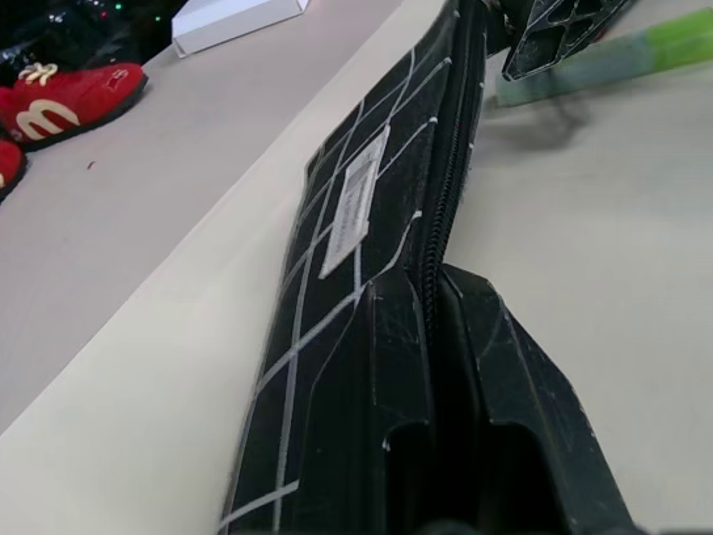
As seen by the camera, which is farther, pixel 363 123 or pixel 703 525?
pixel 363 123

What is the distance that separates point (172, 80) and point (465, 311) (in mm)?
615

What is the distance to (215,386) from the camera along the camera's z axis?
0.23 m

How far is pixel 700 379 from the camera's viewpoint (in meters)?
0.14

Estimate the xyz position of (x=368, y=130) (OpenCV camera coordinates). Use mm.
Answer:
(5, -49, 184)

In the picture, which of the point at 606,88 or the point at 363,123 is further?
the point at 606,88

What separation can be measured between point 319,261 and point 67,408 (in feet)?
0.60

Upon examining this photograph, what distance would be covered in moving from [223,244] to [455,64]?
196 mm

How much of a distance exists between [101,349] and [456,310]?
0.856 ft

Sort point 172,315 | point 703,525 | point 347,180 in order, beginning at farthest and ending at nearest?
point 172,315, point 347,180, point 703,525

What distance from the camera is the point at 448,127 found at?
0.13 meters

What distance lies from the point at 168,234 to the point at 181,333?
0.11 meters

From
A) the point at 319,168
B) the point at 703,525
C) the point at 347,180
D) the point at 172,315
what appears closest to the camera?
the point at 703,525

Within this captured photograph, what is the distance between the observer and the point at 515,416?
0.06 meters

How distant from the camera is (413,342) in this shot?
0.07m

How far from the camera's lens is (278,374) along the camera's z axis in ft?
0.46

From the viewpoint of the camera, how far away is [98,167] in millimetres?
493

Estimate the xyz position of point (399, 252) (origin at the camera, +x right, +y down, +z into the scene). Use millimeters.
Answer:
(9, -3, 109)

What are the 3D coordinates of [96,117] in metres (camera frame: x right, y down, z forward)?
(-0.286, -0.166, 0.572)

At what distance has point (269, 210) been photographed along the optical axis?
313 mm

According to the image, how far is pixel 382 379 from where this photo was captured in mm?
64

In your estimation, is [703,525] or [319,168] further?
[319,168]

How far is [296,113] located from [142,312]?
0.633 ft
